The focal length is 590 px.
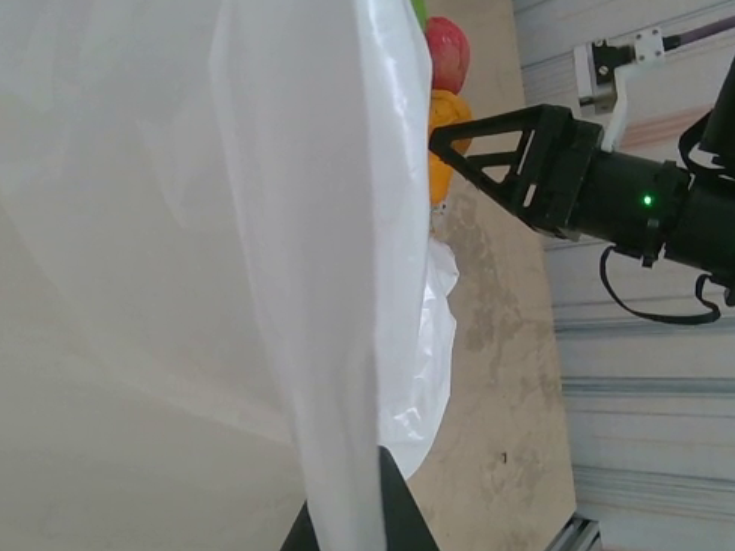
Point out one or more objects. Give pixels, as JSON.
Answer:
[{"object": "film", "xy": [145, 217]}]

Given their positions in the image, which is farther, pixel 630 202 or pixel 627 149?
pixel 627 149

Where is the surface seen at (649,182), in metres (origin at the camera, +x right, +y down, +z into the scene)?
(0.169, -0.055, 0.354)

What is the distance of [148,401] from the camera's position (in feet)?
0.895

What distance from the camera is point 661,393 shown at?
0.700 m

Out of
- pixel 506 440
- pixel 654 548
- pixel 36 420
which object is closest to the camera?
pixel 36 420

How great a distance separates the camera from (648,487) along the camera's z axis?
71.9 cm

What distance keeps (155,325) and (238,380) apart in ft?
0.176

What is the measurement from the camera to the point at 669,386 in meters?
0.695

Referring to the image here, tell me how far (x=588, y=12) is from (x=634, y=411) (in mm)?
486

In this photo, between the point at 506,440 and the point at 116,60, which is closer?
the point at 116,60

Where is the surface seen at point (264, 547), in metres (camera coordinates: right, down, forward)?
(-0.054, 0.143, 0.308)

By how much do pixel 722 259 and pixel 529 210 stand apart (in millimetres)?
112

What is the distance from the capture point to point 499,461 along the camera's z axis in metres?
0.555

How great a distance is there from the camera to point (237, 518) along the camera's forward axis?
0.985ft

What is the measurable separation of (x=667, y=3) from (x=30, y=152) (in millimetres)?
680

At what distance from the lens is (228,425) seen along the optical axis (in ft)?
0.993

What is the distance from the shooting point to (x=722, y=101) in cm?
33.1
